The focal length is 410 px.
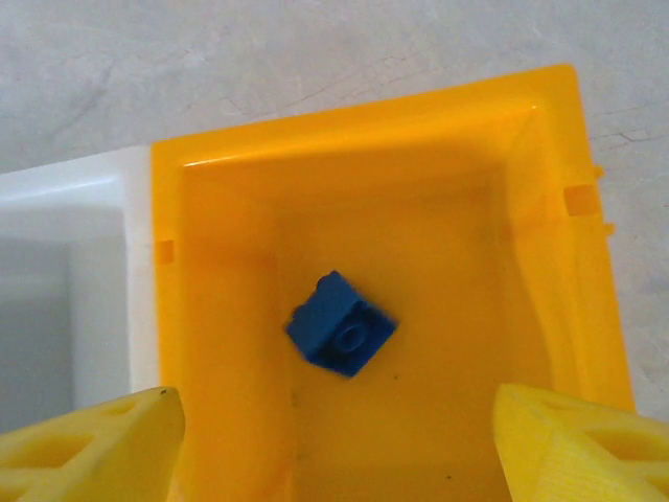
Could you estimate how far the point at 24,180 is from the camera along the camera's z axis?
138mm

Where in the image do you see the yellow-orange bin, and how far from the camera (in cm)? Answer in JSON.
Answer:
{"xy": [355, 146], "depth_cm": 11.8}

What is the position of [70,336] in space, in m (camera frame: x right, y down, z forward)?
(-0.139, 0.045, 0.218)

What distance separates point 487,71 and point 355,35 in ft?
0.210

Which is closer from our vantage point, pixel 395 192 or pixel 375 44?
pixel 395 192

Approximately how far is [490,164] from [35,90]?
259 mm

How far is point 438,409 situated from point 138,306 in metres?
0.124

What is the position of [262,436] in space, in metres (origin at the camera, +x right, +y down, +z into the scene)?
(-0.026, 0.071, 0.158)

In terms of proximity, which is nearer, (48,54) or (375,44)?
(375,44)

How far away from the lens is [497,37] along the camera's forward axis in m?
0.180

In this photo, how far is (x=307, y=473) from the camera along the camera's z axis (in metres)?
0.181

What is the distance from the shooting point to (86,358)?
0.216 metres

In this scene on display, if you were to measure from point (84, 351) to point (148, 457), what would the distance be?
16.9 centimetres

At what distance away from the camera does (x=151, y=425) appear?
79 mm

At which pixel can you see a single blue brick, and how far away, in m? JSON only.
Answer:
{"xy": [342, 324], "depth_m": 0.152}

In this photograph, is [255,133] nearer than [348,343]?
Yes

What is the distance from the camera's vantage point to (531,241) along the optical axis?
12.3cm

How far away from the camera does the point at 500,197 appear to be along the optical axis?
16.0cm

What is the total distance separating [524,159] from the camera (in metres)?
0.118
